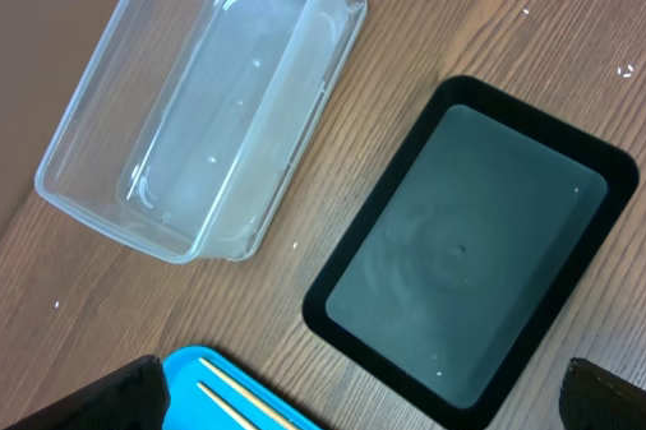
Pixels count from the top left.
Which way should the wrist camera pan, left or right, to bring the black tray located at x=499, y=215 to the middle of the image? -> Right
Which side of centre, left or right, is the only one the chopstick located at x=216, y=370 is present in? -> Left
